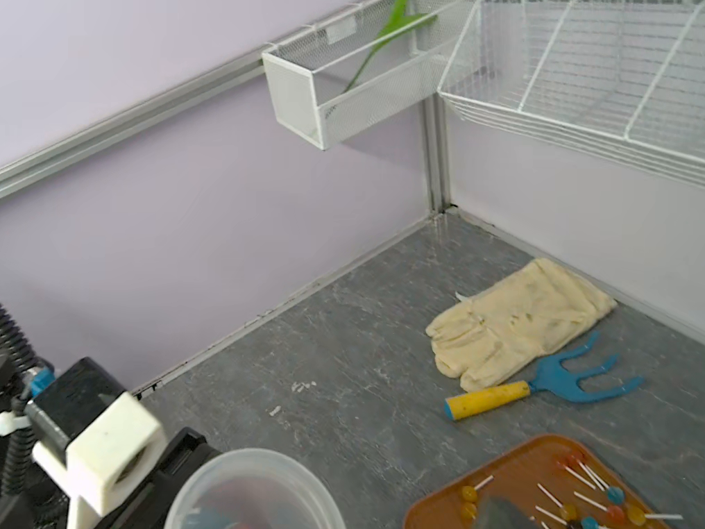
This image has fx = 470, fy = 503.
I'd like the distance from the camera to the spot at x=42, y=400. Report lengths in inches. 6.6 in
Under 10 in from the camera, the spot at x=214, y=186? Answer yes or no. no
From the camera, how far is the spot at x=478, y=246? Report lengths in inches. 34.4 in
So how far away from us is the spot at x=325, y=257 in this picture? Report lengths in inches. 35.7 in
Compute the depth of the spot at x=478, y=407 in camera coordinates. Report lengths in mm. 628 mm
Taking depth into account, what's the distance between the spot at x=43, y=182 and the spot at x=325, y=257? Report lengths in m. 0.508 m
